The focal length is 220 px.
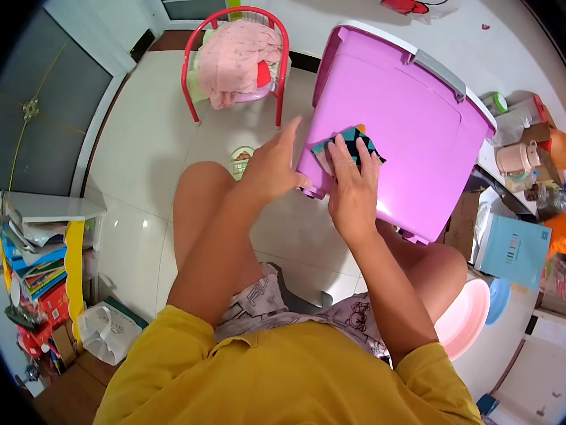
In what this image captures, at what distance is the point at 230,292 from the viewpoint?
11.44 inches

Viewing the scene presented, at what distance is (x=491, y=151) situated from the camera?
1.651 ft

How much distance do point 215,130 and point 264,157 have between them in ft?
2.04

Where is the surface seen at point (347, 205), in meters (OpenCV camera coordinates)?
(0.085, -0.010, 0.280)

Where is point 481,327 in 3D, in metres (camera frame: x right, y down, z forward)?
(0.752, 0.452, 0.479)

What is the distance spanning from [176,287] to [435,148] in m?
0.47

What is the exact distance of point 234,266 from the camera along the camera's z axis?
28.7cm

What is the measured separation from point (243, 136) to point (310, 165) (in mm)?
539

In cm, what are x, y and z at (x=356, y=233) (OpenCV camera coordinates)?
(9.9, 2.8, 28.5)

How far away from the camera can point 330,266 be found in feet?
2.94

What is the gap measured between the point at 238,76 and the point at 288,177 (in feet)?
1.56

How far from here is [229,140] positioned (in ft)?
2.58

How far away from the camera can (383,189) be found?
323 mm

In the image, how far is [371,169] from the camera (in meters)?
0.29

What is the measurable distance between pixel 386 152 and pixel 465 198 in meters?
0.71

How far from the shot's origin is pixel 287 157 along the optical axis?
0.28 metres

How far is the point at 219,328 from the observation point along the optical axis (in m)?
0.32

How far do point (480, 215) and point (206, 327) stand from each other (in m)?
0.92
